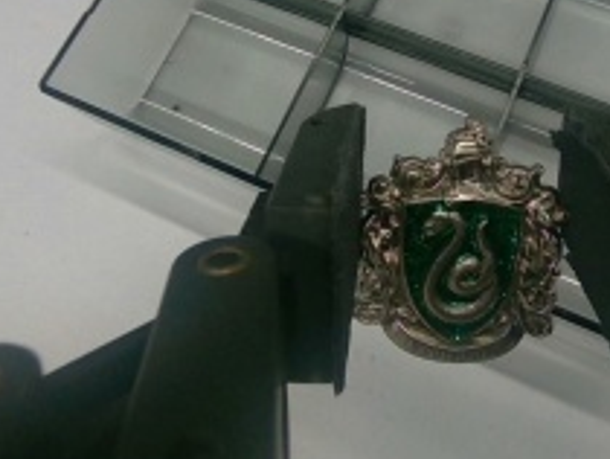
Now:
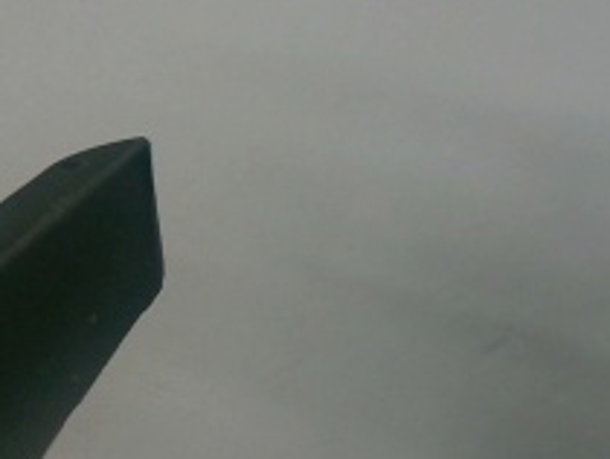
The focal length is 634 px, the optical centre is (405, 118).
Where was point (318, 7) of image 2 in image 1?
out of view
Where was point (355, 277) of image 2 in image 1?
out of view
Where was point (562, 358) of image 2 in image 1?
out of view
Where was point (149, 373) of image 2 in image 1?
out of view
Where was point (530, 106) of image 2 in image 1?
out of view
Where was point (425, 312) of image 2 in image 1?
out of view
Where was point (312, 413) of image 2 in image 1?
out of view
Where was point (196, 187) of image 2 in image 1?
out of view
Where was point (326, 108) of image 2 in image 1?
out of view
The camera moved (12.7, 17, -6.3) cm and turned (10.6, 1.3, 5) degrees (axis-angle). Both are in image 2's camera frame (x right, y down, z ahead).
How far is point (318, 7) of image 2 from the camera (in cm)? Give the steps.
Match in image 1: out of view, so can't triangulate
Estimated depth ~ 20.8 cm
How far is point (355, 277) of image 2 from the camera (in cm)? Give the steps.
Match in image 1: out of view, so can't triangulate
Estimated depth ~ 16.4 cm
